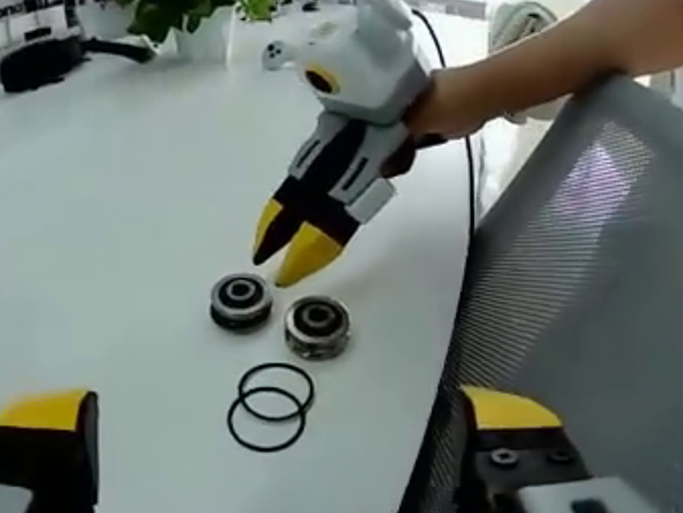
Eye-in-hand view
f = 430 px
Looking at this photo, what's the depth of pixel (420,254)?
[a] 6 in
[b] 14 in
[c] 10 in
[b]
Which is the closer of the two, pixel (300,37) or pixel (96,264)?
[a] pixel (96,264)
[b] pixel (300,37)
[a]
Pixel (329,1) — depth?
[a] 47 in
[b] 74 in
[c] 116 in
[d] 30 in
[b]
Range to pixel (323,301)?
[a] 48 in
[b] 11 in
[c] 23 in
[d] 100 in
[b]
